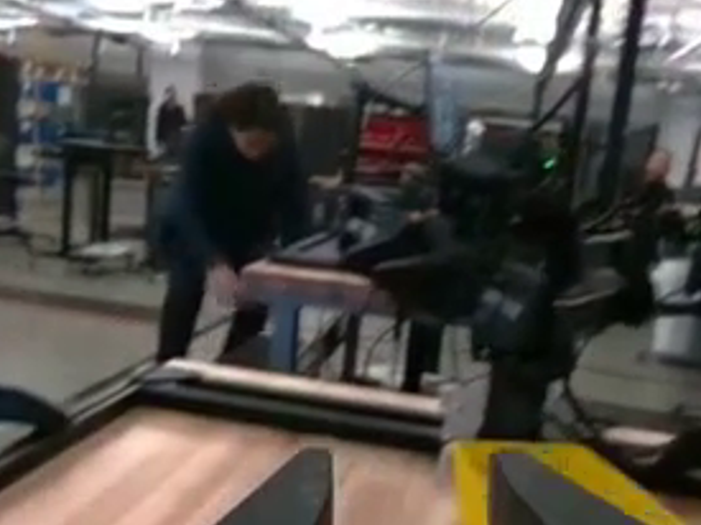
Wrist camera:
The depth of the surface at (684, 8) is 14.8 feet.
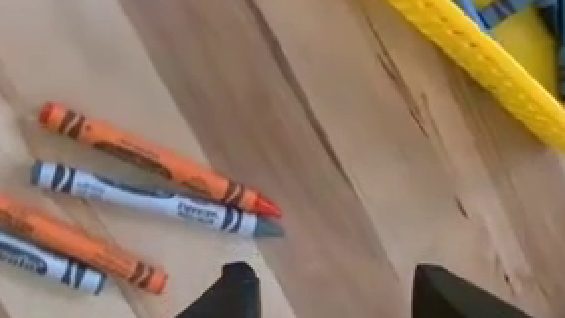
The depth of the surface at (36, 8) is 0.7 feet.
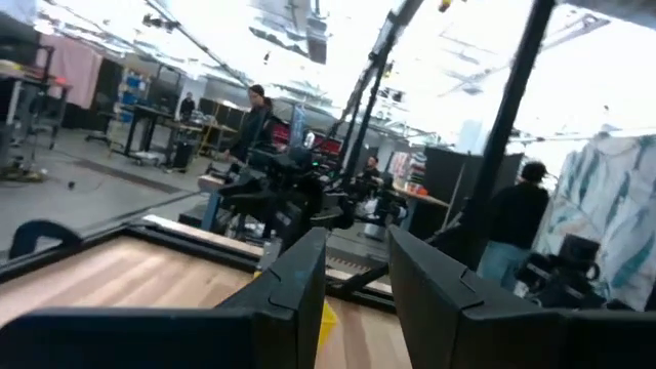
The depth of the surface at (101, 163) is 16.3 feet.
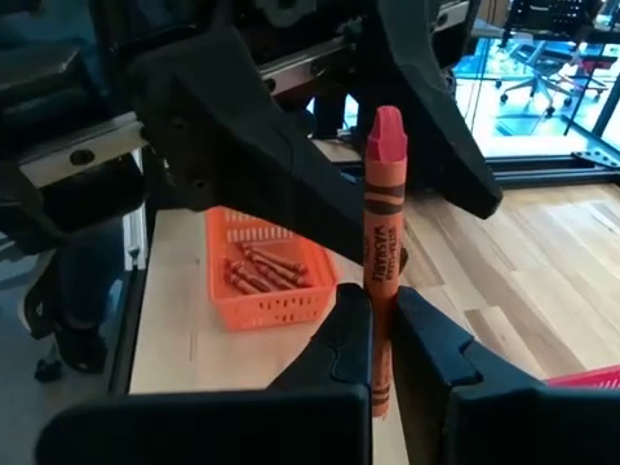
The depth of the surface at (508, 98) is 11.7 feet.
